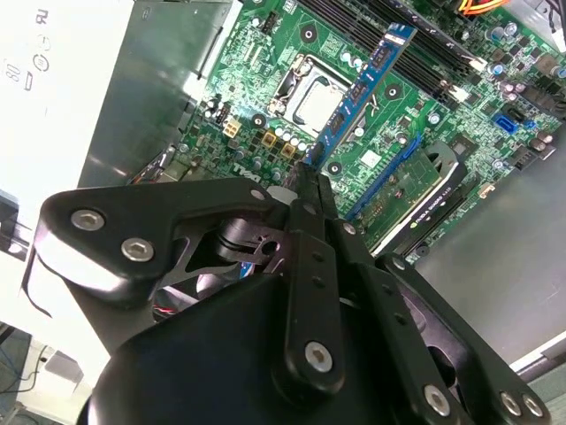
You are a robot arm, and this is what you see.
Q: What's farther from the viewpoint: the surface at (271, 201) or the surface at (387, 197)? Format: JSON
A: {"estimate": "surface at (387, 197)"}
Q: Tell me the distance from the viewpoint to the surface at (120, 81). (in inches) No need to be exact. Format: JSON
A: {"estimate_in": 6}
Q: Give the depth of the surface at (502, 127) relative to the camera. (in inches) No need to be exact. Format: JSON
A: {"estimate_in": 10}
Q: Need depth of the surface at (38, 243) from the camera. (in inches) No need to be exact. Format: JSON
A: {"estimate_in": 3}
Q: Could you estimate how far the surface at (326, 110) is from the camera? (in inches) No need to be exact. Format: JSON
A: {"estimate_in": 11}
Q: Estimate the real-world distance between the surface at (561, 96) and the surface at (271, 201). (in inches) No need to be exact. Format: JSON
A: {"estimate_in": 10}
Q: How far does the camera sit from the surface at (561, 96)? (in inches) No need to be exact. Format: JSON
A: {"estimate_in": 10}
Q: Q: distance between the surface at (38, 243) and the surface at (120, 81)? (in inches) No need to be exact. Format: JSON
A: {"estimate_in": 4}
